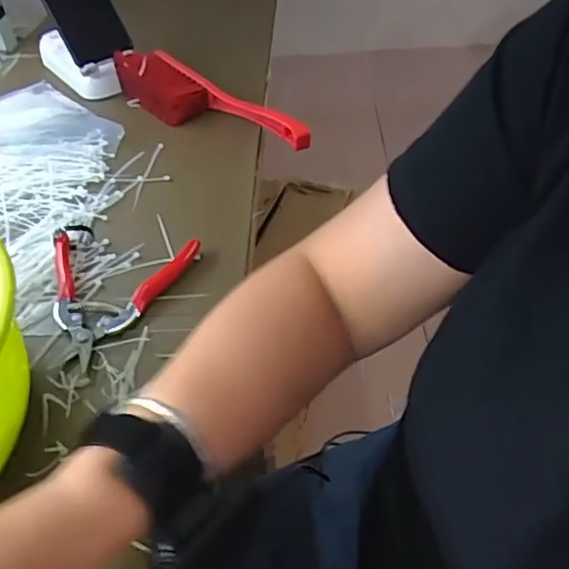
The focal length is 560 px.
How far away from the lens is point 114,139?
63.9cm

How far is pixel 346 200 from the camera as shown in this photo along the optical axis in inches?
47.74

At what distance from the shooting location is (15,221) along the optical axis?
0.553 m

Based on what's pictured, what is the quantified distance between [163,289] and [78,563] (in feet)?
0.869

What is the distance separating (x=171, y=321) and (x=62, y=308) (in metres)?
0.089

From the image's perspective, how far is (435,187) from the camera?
28.5 cm

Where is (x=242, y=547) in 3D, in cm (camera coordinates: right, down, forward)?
(-4.0, 25.5, 54.8)

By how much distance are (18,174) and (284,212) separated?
0.661m

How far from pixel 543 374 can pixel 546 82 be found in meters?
0.118

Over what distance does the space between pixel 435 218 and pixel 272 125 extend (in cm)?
40.6

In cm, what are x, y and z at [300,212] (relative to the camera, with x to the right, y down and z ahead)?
(3.4, -15.3, 119.1)

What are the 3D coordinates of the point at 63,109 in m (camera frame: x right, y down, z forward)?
(-0.264, -0.209, 0.664)

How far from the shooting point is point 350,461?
58.8cm

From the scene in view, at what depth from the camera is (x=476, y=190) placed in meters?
0.270

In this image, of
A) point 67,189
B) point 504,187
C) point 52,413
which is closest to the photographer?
point 504,187

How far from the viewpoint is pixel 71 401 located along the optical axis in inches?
15.91

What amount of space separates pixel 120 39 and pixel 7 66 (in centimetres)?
17.7

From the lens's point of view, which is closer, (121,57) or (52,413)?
(52,413)

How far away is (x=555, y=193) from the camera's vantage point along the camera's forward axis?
0.221 meters

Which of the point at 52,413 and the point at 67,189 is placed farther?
the point at 67,189

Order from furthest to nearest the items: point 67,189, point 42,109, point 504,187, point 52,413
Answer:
point 42,109 → point 67,189 → point 52,413 → point 504,187

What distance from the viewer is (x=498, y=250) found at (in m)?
0.261

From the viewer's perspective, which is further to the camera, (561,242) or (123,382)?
(123,382)
